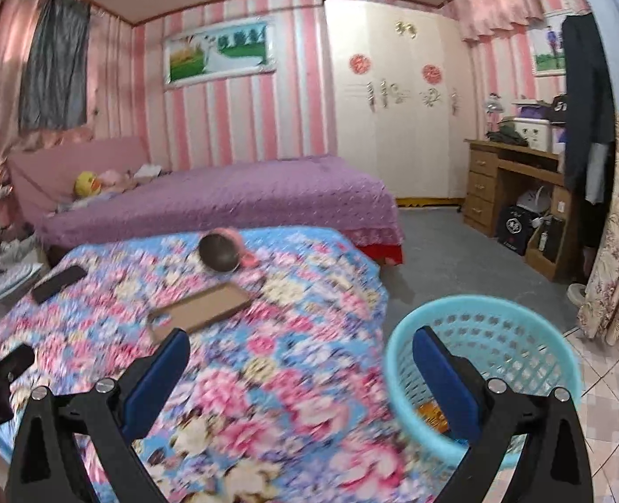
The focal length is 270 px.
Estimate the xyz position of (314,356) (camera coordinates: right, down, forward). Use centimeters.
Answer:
(0.6, 10.9, 26.9)

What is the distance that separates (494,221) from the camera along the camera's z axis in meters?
1.749

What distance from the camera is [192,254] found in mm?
516

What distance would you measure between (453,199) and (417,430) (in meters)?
2.896

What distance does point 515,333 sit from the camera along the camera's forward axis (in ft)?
0.953

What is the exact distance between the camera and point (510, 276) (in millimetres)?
1268

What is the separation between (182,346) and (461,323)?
1.205 feet

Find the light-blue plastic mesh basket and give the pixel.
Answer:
(515, 343)

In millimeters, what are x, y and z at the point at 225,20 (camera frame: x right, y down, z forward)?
(-938, -2666, 2169)

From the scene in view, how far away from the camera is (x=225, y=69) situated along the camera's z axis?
2444 millimetres

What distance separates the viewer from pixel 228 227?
1.144m

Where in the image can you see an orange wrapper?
(431,413)

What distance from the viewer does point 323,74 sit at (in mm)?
2577

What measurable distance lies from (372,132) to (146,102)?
2.636m

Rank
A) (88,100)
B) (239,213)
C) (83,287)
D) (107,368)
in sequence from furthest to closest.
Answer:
(88,100) > (239,213) > (83,287) > (107,368)

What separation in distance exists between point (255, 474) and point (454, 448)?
0.153m

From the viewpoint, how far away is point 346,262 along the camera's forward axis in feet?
1.621

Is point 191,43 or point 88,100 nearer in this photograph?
point 88,100
